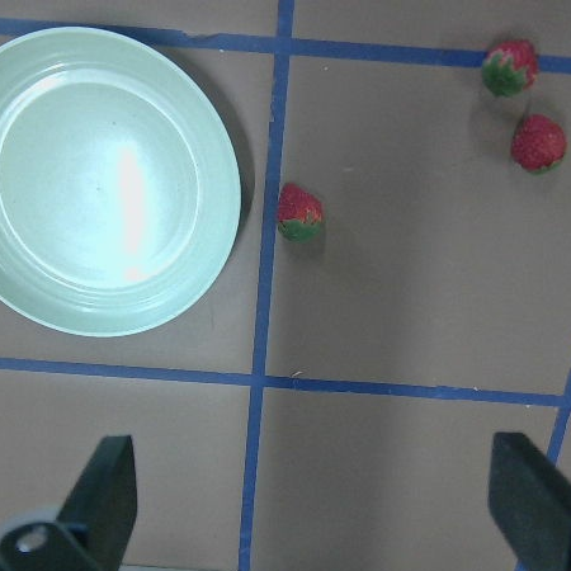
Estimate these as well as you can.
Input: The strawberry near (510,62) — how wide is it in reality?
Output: 3.0 centimeters
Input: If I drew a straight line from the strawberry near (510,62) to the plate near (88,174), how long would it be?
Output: 27.2 centimeters
